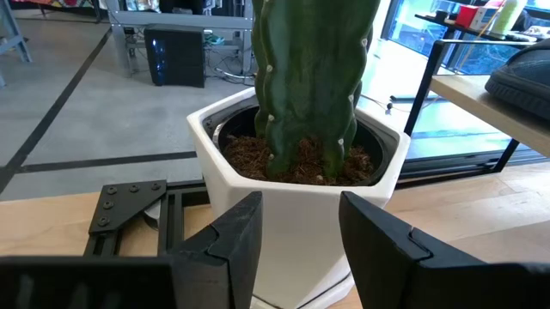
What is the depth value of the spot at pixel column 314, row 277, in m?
About 0.184 m.
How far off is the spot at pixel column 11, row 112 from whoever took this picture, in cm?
Close to 191.4 cm.
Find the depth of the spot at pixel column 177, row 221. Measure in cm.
Maybe 26.8 cm.
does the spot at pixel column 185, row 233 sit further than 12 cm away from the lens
yep
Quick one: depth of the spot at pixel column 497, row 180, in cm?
I'd say 41.5 cm.
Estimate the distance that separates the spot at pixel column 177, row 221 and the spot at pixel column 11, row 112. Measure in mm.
Straight line: 2431 mm.
